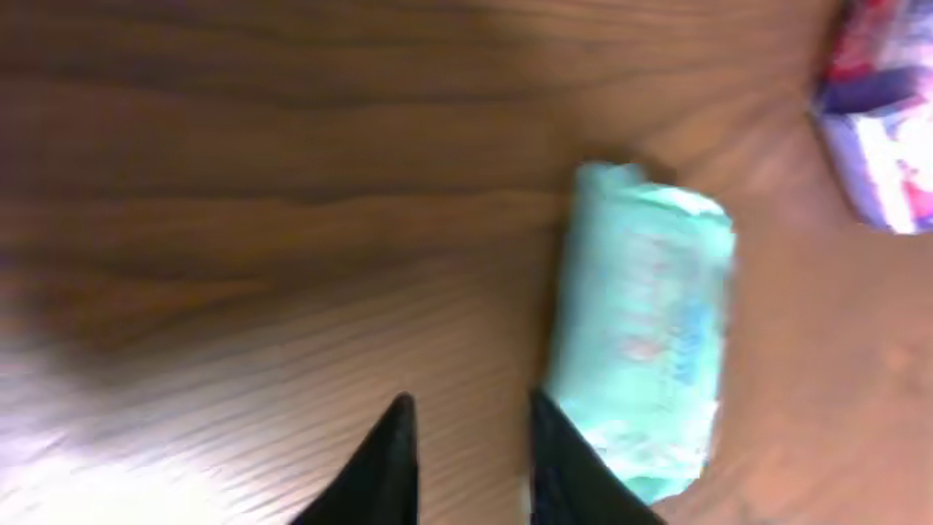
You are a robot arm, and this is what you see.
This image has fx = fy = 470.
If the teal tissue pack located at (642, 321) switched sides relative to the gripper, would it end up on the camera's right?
No.
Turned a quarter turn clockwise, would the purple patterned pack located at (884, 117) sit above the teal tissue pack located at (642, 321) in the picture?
No.
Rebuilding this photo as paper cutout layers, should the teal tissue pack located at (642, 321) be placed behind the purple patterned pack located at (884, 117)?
No.
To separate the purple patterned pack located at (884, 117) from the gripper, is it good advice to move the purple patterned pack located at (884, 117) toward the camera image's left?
No.
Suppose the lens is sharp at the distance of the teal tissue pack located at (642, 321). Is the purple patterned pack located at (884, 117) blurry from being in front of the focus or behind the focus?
Behind the focus.
